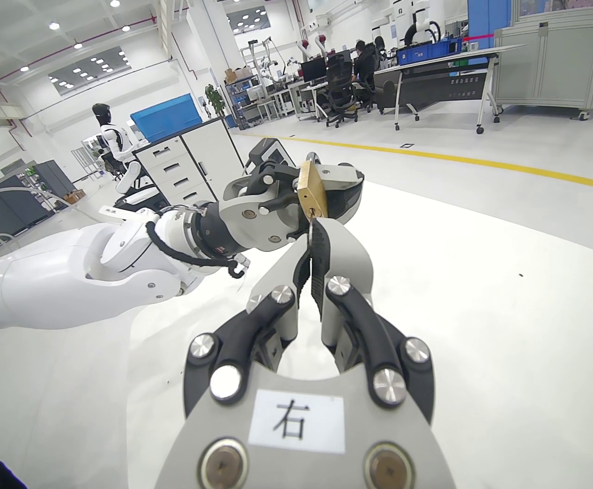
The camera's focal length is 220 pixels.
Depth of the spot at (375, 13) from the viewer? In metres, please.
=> The camera is 4.649 m from the spot at (375, 13).
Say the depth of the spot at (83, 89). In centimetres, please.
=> 447.3 cm, roughly.
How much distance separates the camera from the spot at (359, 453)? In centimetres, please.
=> 4.9 cm, roughly.
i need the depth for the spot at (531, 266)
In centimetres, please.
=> 25.2 cm from the camera.
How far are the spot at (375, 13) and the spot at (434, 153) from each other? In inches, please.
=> Somewhere around 192.8 in.
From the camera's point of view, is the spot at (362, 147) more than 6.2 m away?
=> No
